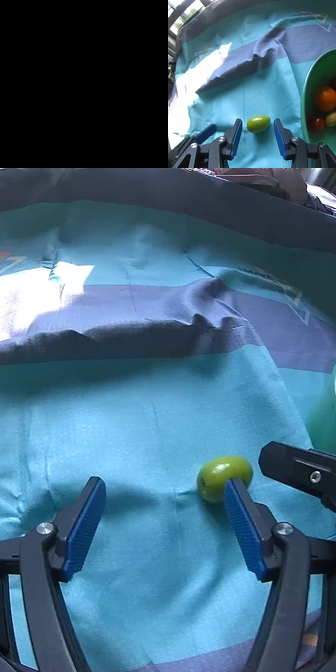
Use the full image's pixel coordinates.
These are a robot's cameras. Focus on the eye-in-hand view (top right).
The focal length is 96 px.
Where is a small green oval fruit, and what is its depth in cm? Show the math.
Pixel: (258, 125)
Edges: (246, 125), (270, 122)
Span in pixels = √((270 - 246)² + (125 - 122)²) = 24 px
Actual span ≈ 4.3 cm
Distance from the camera = focal length × actual span / span in pixels = 96 × 4.3 / 24 = 17.2 cm
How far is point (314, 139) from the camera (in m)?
0.132
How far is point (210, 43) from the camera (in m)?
0.399
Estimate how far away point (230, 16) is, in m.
0.336
